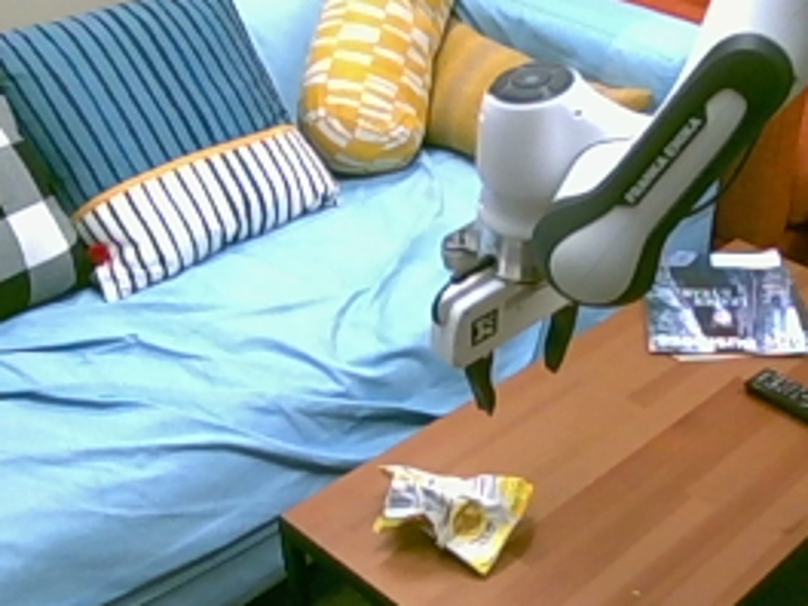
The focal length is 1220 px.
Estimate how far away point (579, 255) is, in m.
0.896
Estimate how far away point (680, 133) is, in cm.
82.6
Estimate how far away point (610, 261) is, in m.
0.893
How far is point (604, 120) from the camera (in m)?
0.952
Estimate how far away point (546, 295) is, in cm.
111.2
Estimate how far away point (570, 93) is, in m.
0.945
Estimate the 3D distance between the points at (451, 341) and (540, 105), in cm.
22.7
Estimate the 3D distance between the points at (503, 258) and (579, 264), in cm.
15.2
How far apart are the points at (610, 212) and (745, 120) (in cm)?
11.9
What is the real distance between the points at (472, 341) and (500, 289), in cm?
5.3
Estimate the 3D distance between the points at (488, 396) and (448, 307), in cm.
14.0
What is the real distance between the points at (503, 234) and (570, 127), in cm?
11.5
